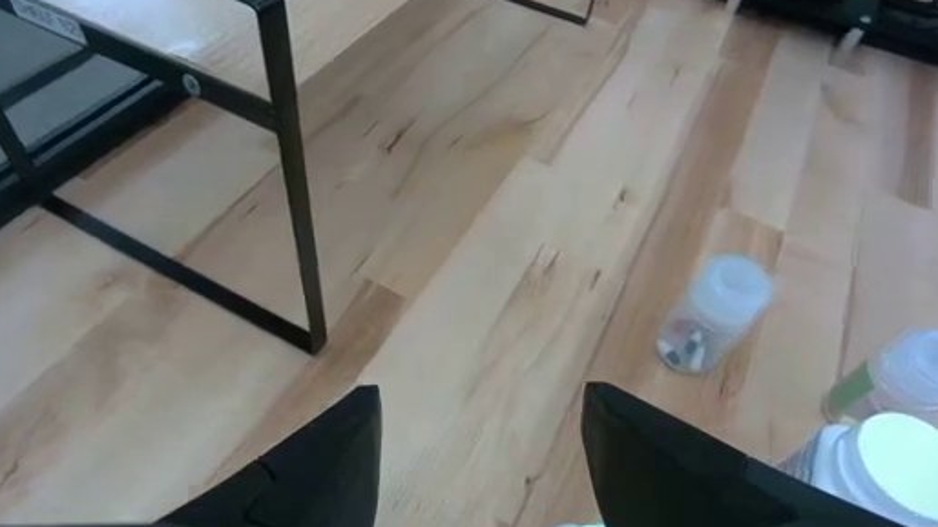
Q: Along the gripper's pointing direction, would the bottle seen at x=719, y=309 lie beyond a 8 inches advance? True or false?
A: False
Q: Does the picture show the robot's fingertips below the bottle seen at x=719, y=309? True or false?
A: True
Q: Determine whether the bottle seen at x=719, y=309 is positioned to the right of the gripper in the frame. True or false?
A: True
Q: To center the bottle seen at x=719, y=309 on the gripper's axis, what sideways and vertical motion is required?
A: Right by 5.0 inches, down by 1.5 inches
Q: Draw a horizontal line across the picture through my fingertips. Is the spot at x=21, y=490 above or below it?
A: Below
